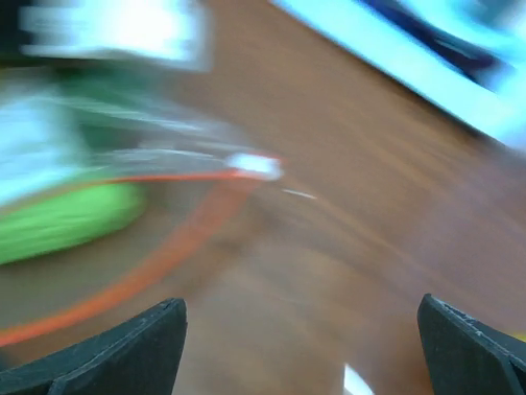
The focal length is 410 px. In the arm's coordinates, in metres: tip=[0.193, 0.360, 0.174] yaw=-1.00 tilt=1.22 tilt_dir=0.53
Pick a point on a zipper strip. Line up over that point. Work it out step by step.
Zipper strip: at (151, 266)
Spot straight below the gripper: (275, 354)
Gap right in the image ≈ -0.094 m
Gap up in the image ≈ 0.061 m
Image right, in the arm's axes = (cos(yaw), sin(yaw)) = (cos(-1.00), sin(-1.00)) = (0.540, -0.841)
Image up, in the arm's axes = (-sin(yaw), cos(yaw)) = (0.841, 0.540)
Move = gap right × image right + gap up × image up = -0.094 × (0.540, -0.841) + 0.061 × (0.841, 0.540) = (0.001, 0.112) m
Goal = tip + move = (0.193, 0.360) + (0.001, 0.112) = (0.194, 0.472) m
Distance to move = √(0.001² + 0.112²) = 0.112 m
Lined up to begin with (within 0.02 m)? 0.112 ≥ 0.02, so no
